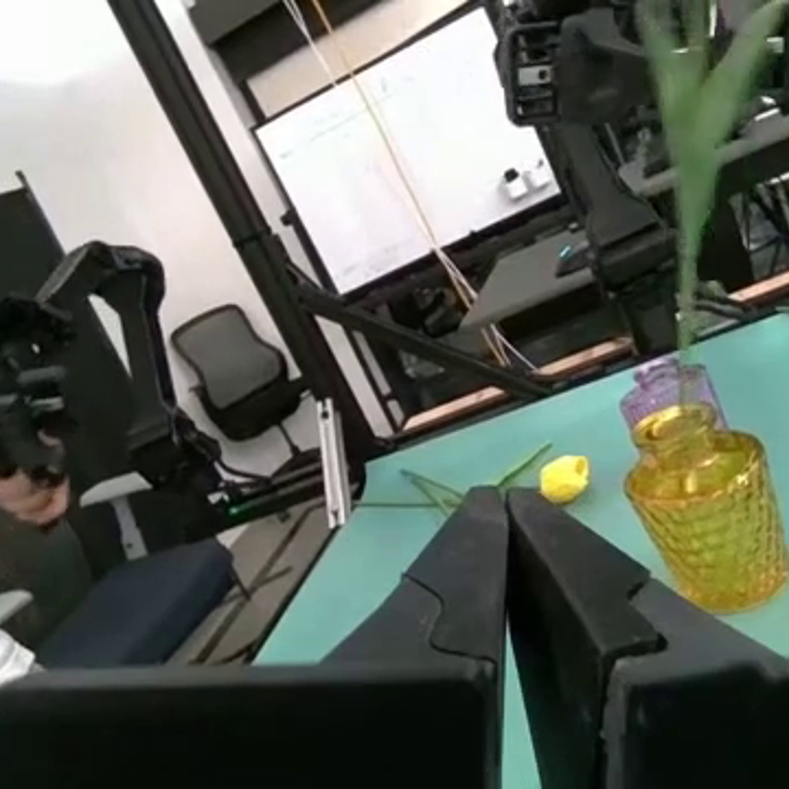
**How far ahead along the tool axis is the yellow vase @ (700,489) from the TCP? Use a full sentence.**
The forward offset of the yellow vase @ (700,489) from the gripper's fingertips along the gripper's axis is 222 millimeters.

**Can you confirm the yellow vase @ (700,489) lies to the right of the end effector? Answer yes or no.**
Yes

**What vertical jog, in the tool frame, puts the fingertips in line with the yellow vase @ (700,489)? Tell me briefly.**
It's 116 millimeters down in the gripper's frame.

